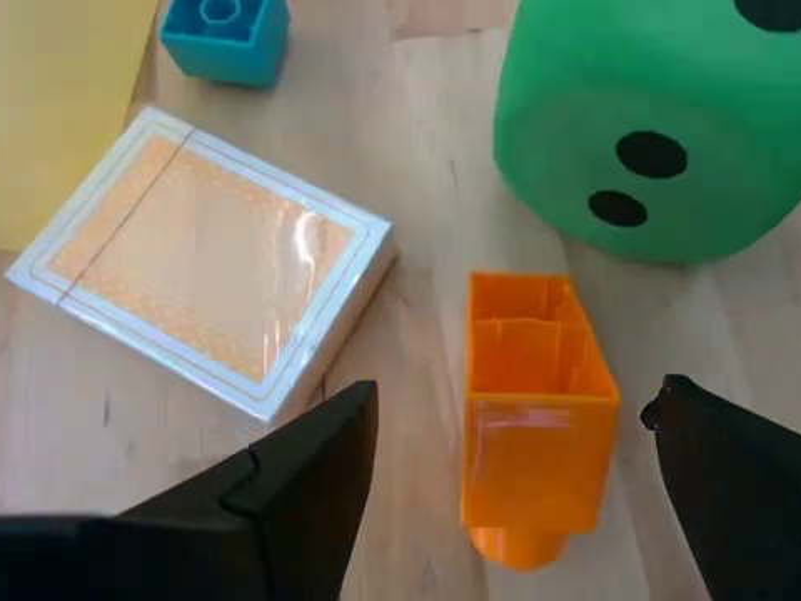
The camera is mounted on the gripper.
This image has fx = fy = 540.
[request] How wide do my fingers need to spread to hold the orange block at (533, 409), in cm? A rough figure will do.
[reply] 3 centimetres.
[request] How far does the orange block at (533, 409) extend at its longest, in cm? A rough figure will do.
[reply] 8 centimetres.
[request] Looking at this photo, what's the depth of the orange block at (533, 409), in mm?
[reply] 108 millimetres.
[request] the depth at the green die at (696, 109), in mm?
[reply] 111 millimetres.
